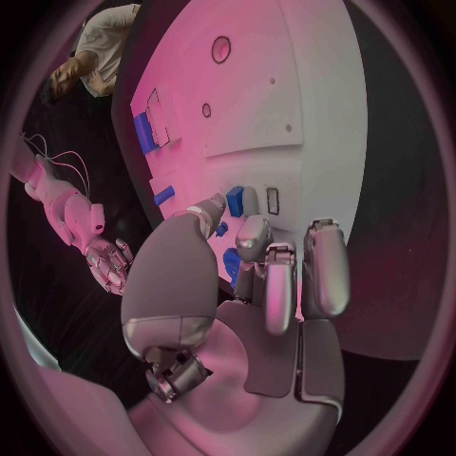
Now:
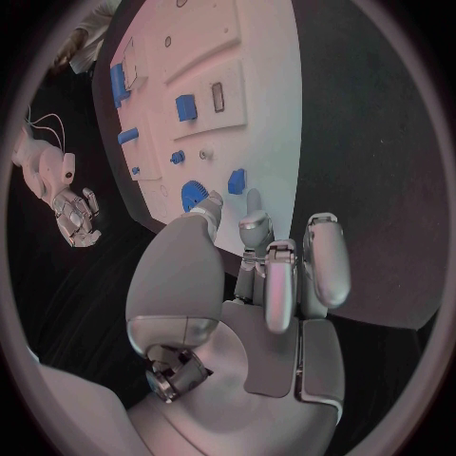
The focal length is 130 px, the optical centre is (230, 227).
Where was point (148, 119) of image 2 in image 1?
[185, 181]
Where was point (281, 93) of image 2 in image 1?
[335, 212]
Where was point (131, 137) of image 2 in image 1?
[167, 196]
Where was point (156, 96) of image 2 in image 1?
[194, 164]
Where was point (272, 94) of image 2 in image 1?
[326, 211]
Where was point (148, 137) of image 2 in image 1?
[186, 199]
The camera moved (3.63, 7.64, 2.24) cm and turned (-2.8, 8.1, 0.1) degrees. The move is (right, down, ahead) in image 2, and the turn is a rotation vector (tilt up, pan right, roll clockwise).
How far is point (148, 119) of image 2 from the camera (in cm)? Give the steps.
Same point in image 1: (185, 181)
Lens distortion: too large to triangulate
Estimated depth ≈ 16.3 cm
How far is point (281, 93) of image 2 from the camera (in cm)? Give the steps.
Same point in image 1: (335, 212)
Lens distortion: too large to triangulate
Estimated depth ≈ 8.3 cm
